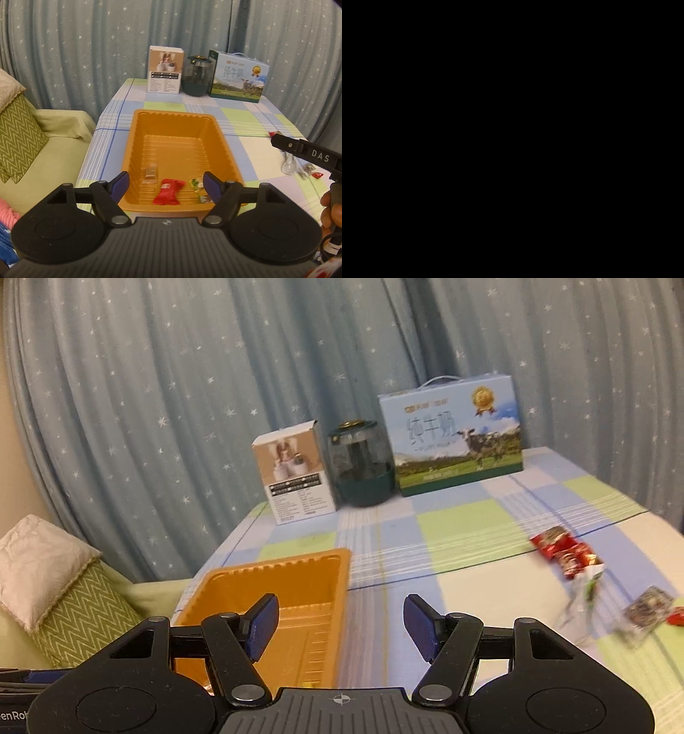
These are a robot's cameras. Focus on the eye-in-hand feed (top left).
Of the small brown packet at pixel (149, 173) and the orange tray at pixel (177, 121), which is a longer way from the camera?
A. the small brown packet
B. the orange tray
B
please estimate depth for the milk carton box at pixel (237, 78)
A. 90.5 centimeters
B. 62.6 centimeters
B
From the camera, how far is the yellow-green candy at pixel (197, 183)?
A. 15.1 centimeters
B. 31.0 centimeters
B
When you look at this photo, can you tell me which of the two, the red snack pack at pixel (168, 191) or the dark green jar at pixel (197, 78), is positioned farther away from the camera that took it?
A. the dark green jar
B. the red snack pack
A
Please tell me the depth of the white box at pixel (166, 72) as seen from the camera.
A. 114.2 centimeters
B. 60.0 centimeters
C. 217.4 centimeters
B
